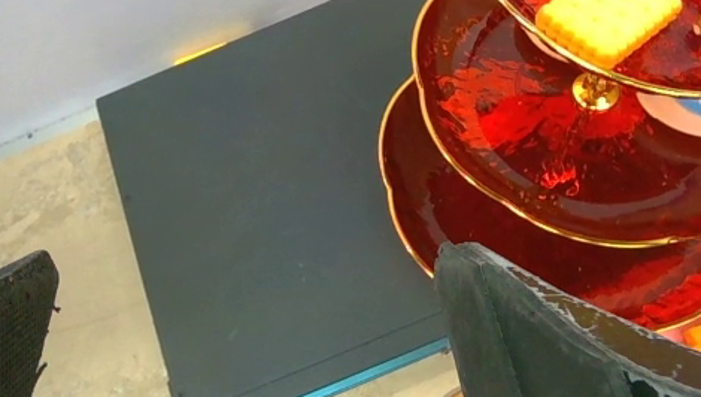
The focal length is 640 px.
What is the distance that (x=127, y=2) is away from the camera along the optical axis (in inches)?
19.98

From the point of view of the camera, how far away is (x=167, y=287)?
45.8 cm

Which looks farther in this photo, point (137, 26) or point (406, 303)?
point (137, 26)

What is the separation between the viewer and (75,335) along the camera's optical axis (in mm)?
496

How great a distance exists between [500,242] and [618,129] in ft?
0.373

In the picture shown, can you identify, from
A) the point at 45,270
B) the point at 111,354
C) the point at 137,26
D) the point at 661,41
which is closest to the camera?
the point at 45,270

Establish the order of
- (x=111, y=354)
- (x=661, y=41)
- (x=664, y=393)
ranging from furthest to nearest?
1. (x=111, y=354)
2. (x=661, y=41)
3. (x=664, y=393)

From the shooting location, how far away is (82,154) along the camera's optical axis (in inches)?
21.78

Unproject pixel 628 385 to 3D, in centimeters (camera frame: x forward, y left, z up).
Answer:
(7.6, -3.1, -2.1)

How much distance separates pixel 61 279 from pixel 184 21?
0.805 ft

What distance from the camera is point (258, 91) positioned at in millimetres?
506

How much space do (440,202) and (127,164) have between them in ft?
0.805

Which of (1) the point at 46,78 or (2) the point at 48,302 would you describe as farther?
(1) the point at 46,78

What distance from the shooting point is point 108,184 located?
0.540 m

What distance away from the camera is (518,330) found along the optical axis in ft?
0.349

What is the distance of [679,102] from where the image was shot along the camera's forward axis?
1.052 ft

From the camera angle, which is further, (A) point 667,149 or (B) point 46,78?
(B) point 46,78

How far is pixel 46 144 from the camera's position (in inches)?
22.15

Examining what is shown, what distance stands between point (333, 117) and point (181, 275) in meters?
0.164

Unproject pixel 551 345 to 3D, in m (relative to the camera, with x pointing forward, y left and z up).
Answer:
(0.095, -0.028, -0.021)

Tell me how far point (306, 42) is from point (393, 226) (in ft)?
0.561

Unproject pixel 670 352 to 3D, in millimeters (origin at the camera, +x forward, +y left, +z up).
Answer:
(87, -41, -20)

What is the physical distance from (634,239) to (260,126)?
0.290 metres
